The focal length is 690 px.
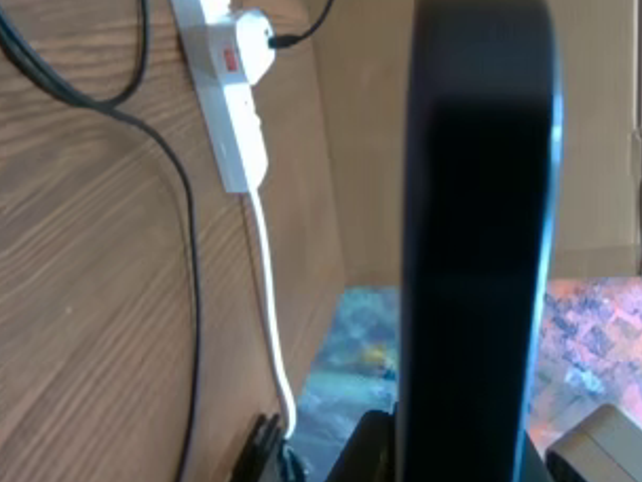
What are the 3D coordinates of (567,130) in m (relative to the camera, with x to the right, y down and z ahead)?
(0.335, -0.150, 0.893)

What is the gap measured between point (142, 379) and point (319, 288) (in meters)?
0.433

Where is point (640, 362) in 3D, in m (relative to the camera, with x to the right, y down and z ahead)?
(0.492, 0.188, 1.009)

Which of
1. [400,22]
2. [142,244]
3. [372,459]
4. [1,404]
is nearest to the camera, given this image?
[372,459]

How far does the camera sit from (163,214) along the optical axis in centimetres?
50.0

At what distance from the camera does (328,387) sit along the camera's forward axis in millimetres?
1070

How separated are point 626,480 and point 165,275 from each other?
15.13 inches

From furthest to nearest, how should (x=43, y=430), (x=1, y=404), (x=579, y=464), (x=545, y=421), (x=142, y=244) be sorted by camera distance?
(x=545, y=421) → (x=142, y=244) → (x=43, y=430) → (x=1, y=404) → (x=579, y=464)

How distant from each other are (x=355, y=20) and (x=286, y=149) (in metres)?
0.237

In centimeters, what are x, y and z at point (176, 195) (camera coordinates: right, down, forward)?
(-10.4, -3.4, 52.3)

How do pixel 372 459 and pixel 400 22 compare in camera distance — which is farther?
pixel 400 22

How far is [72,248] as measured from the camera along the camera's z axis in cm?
40.1

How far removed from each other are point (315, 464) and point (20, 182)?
0.770 metres

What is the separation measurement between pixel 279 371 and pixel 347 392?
0.397m

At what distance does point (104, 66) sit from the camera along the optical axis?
43.6 cm

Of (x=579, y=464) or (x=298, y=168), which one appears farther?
(x=298, y=168)

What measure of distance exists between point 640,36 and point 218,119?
0.578m

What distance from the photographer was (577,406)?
3.490ft

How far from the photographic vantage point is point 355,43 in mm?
909

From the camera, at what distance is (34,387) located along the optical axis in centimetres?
36.7

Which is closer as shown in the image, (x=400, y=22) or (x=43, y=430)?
(x=43, y=430)

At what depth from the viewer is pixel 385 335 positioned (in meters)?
1.069

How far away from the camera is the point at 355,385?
1.078 metres
